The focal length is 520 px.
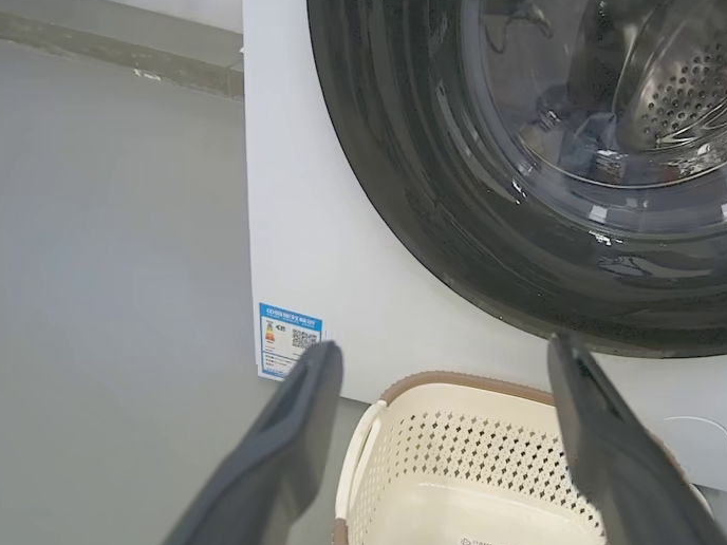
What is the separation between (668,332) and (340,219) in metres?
0.279

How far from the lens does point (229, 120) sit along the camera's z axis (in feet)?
3.620

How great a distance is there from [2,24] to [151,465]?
1105 mm

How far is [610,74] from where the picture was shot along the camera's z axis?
332 mm

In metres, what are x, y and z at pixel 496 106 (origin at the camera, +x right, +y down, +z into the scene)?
(0.095, -0.122, 0.364)

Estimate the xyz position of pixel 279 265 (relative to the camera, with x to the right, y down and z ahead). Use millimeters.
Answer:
(-75, -6, 490)

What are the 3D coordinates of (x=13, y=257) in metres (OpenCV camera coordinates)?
(-0.446, -0.020, 0.738)

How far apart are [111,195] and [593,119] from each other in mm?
759

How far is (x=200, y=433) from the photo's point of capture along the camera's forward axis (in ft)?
1.832

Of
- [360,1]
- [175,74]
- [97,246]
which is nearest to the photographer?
[360,1]

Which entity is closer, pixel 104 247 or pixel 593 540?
pixel 593 540

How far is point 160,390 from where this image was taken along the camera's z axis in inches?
23.47

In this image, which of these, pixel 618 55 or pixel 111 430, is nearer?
pixel 618 55

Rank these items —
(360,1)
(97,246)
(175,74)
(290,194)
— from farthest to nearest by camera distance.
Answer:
(175,74) > (97,246) > (290,194) > (360,1)

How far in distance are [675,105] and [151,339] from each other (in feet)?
1.954

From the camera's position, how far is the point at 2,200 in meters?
0.832

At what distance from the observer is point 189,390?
599mm

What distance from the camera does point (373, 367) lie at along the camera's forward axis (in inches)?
21.26

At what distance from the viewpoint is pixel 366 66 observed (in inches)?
13.00

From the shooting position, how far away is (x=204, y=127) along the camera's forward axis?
1067 mm

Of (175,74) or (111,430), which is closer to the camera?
(111,430)

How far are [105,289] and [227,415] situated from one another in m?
0.257

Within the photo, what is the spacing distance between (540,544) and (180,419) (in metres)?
0.383
